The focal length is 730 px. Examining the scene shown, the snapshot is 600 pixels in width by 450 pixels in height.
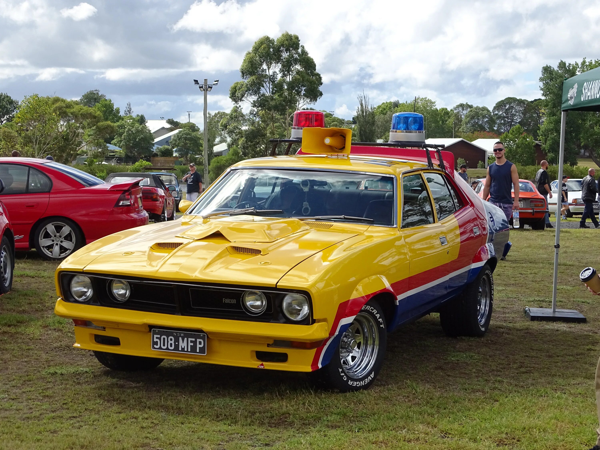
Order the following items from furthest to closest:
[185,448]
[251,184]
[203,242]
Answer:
1. [251,184]
2. [203,242]
3. [185,448]

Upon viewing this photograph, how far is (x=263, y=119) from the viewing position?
5588 centimetres

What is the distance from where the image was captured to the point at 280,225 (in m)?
5.02

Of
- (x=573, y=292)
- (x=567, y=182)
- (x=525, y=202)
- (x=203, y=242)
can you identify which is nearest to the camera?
(x=203, y=242)

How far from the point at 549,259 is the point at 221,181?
8.27 m

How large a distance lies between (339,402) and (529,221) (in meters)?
16.5

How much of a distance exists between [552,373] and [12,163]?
26.6 feet

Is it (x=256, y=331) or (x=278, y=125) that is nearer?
(x=256, y=331)

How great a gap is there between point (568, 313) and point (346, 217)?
351 cm

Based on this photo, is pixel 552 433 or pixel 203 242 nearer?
pixel 552 433

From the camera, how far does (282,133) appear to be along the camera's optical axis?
56156 millimetres

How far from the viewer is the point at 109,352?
15.9 feet

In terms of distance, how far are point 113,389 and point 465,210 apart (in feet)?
11.5

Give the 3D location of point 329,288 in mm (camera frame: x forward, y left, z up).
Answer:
(4242, -172, -367)

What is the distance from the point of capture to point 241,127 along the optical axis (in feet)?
183

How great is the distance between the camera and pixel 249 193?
5.80 m

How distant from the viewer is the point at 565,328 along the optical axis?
7215mm

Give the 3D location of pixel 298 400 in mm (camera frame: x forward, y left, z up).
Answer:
(4465, 9, -1076)

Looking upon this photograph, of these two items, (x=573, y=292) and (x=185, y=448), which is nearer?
(x=185, y=448)

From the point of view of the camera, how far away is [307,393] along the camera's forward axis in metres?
4.60

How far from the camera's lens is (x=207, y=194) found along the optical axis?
6.03 meters

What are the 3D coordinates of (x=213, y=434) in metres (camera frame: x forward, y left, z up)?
(3.91, 0.46, -1.12)

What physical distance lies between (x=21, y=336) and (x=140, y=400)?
2224 millimetres
